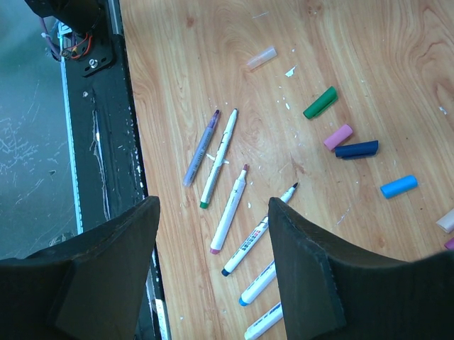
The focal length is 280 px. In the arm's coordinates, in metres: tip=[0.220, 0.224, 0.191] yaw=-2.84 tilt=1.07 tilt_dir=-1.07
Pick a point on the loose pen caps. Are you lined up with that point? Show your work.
Loose pen caps: at (338, 137)
Spot straight below the gripper: (273, 209)
Offset right in the picture ≈ 0.074 m
Offset up in the picture ≈ 0.075 m
Picture right, in the arm's axes = (cos(yaw), sin(yaw)) = (cos(-2.84), sin(-2.84)) = (-0.955, -0.297)
Picture up, in the arm's axes = (-sin(yaw), cos(yaw)) = (0.297, -0.955)
Move = offset right · picture right + offset up · picture up = 0.074 · (-0.955, -0.297) + 0.075 · (0.297, -0.955) = (-0.048, -0.094) m
New position = tip + move = (0.220, 0.224) + (-0.048, -0.094) = (0.172, 0.130) m
Length of the move = √((-0.048)² + (-0.094)²) = 0.106 m
Lined up (within 0.02 m)? 0.106 ≥ 0.02, so no
